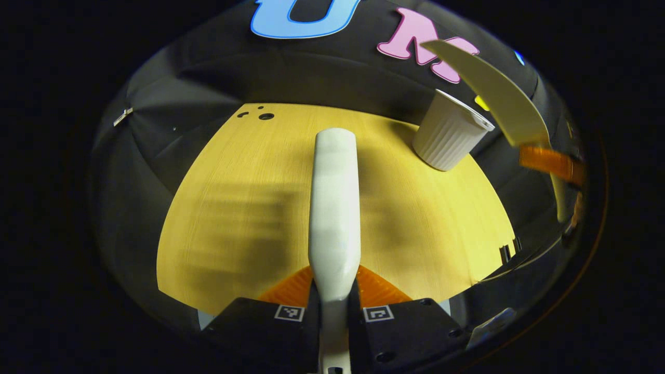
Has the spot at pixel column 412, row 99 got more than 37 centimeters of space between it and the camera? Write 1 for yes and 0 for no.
1
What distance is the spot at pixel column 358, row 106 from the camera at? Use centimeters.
52.2 centimeters.
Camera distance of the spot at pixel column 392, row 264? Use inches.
9.3 inches.
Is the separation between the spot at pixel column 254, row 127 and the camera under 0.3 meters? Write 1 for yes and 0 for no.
0
